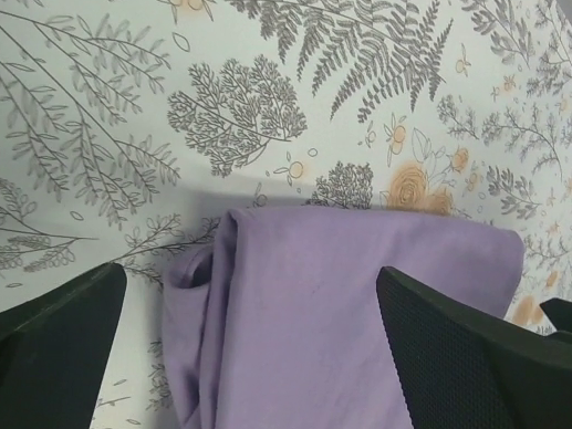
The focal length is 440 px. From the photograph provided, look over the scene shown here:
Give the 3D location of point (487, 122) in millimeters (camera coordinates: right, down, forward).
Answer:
(146, -67, 328)

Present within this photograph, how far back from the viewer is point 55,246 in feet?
0.55

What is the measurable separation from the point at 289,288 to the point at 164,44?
0.394 ft

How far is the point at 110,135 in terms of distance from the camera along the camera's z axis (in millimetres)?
170

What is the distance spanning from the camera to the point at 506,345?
81mm

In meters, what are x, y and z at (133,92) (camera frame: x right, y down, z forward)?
(-0.062, -0.049, 0.171)

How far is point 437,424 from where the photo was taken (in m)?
0.10

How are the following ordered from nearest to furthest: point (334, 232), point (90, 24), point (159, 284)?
point (90, 24) < point (159, 284) < point (334, 232)

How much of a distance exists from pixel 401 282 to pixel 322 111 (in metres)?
0.13

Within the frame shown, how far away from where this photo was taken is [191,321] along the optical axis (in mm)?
190

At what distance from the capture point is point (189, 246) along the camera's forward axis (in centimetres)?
20.6

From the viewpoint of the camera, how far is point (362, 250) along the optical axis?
9.56 inches

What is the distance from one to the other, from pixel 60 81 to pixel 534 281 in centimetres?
46.7

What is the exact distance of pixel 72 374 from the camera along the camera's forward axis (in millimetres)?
103

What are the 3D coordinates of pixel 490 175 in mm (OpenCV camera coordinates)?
(159, -31, 351)

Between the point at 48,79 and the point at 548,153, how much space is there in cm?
40.1

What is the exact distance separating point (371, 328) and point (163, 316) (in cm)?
12.7

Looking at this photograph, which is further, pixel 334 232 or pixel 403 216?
pixel 403 216

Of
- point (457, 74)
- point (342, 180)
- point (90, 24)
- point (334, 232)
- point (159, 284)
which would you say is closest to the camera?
point (90, 24)

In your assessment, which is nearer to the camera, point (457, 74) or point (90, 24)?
point (90, 24)

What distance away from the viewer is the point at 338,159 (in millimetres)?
249

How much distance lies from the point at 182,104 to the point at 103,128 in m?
0.04

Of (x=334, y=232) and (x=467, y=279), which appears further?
(x=467, y=279)
